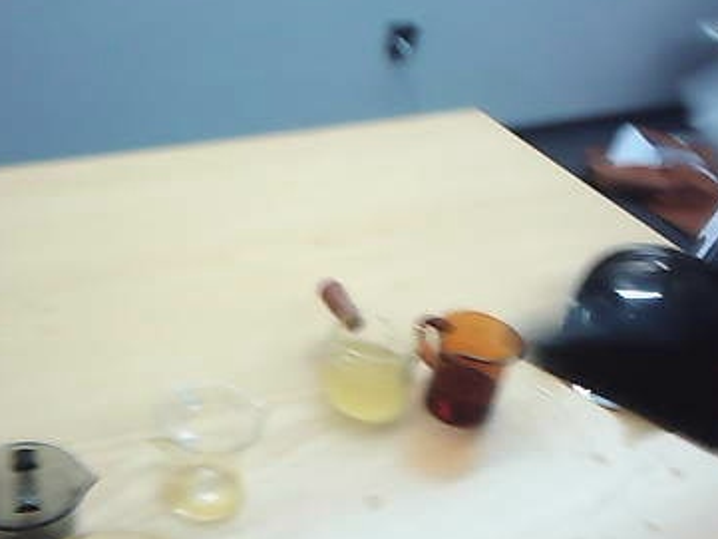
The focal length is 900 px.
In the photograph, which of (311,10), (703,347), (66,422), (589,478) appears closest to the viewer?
(703,347)

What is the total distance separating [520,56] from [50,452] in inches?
100.93

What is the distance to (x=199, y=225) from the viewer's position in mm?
786

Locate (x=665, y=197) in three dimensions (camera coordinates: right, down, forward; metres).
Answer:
(0.949, -0.220, 2.875)

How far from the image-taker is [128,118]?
2206 mm

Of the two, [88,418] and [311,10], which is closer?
[88,418]

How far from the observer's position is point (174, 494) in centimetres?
53.4

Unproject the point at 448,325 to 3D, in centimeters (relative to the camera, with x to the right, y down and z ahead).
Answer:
(6.3, 3.9, 63.5)

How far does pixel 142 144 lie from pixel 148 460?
71.86 inches

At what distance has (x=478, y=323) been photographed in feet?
2.094

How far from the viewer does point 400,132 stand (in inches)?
40.21

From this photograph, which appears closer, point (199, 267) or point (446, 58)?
point (199, 267)

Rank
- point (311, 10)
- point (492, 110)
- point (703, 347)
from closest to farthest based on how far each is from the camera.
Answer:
point (703, 347) < point (311, 10) < point (492, 110)

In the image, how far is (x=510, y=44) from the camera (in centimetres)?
278.1

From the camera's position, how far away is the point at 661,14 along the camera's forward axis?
10.072 ft

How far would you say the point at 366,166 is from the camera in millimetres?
937

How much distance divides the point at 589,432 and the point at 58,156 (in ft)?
5.888

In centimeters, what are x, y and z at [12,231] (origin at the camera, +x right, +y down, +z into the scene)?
(-28.3, -3.1, 73.0)

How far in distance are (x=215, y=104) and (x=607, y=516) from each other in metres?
1.911

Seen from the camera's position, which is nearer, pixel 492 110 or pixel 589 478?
pixel 589 478

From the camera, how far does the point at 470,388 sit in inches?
24.02

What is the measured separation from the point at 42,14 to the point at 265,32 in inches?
22.09

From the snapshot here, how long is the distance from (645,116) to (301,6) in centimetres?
158.8
